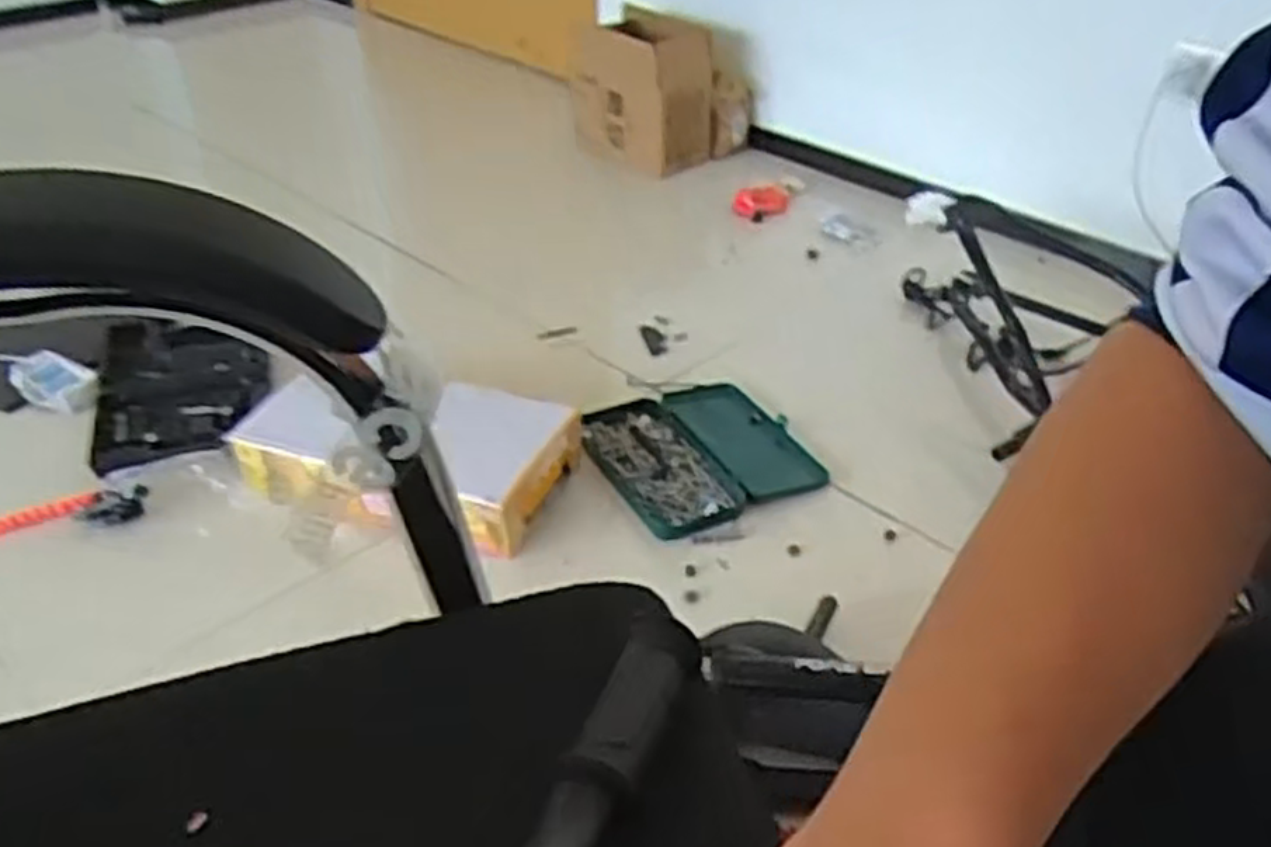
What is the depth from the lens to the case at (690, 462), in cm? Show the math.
Edges: (582, 418), (828, 481)
True span parallel to the image plane ≈ 32.3 cm
Span in the image = √((828 - 582)² + (481 - 418)²) = 254 px
Focal length ≈ 1050 px
Depth = focal length × true span / span in the image = 1050 × 32.3 / 254 = 133.5 cm
